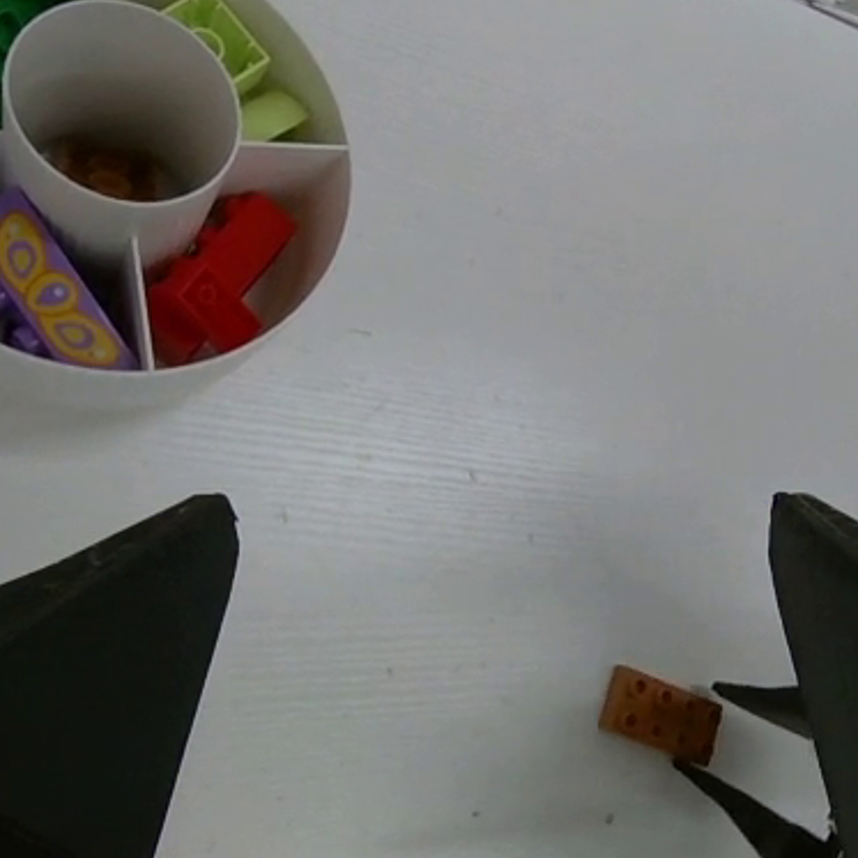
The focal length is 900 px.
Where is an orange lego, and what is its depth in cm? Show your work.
Location: (649, 711)
Opposite edges: (650, 745), (673, 685)
Size in pixels = √((673 − 650)² + (745 − 685)²) = 64 px
True size ≈ 3.1 cm
Depth = focal length × true size / size in pixels = 900 × 3.1 / 64 = 43.6 cm
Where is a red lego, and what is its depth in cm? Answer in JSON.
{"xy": [194, 304], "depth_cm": 29.2}
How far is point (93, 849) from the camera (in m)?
0.103
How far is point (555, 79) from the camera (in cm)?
47.9
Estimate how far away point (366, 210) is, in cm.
41.1
